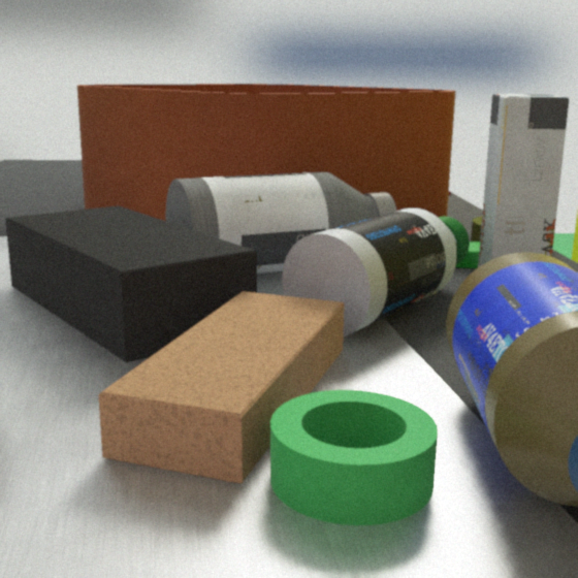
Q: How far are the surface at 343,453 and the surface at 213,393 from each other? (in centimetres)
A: 4.9
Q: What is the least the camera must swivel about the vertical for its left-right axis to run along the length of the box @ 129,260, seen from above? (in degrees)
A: 52
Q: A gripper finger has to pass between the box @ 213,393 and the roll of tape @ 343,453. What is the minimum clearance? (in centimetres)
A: 0.5
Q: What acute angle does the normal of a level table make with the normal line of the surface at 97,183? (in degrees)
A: 90
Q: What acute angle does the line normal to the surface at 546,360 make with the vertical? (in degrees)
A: 52
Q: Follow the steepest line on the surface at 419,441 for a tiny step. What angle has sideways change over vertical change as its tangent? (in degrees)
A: 90
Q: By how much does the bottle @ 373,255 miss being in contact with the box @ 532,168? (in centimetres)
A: 1.2
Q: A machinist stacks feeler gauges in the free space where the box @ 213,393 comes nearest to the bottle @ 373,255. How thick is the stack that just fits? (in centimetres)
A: 1.0
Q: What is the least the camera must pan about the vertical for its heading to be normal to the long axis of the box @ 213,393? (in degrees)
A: 72
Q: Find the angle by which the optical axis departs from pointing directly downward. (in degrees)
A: 74
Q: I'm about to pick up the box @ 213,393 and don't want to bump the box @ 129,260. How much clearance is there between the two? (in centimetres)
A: 0.4
